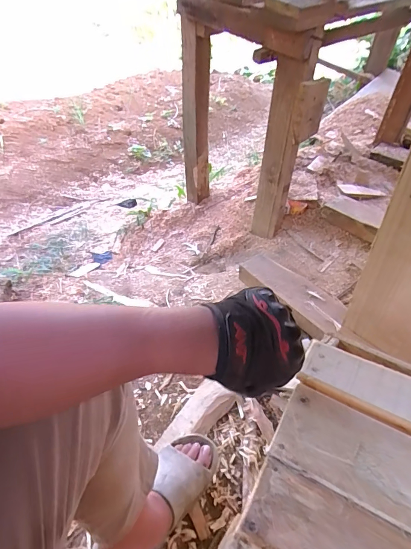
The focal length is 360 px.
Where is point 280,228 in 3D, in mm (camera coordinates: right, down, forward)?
(286, -176, 1362)

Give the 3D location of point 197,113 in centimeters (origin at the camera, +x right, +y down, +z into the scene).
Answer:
(-3.0, -64.1, 142.1)

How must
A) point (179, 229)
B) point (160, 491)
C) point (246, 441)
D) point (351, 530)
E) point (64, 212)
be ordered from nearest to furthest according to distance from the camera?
point (351, 530)
point (160, 491)
point (246, 441)
point (179, 229)
point (64, 212)

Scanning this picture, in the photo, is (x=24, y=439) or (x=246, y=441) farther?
(x=246, y=441)

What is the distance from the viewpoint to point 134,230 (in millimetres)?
1664

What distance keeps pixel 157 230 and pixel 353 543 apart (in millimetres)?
1432

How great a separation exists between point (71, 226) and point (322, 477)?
1852 millimetres

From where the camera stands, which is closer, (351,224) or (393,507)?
(393,507)

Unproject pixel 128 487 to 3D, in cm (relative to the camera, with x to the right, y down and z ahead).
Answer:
(-10.5, 28.8, 48.5)

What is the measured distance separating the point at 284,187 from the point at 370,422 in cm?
98.2

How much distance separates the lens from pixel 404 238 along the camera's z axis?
0.644 meters

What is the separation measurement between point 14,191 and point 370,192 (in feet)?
6.677

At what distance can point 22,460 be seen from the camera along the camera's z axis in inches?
12.52

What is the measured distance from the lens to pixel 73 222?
2006 mm

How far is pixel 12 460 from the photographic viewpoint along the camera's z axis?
0.314 m

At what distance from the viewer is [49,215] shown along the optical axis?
7.018 feet

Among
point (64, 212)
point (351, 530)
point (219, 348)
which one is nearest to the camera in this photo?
point (219, 348)

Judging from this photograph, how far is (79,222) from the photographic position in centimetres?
198.8

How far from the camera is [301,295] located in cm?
102.1

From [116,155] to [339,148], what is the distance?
5.186 feet

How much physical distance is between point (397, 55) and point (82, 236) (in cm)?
221.1

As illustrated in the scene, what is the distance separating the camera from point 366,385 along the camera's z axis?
44.2cm

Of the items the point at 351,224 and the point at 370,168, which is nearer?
the point at 351,224
